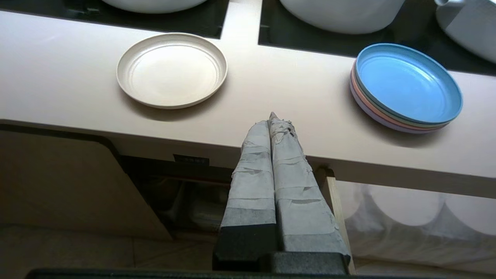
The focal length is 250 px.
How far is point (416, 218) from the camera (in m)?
0.81
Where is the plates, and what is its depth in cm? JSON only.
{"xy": [406, 87], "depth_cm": 49.1}
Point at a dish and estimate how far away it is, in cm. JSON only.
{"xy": [172, 69], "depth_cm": 47.8}
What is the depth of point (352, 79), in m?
0.47
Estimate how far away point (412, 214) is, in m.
0.82
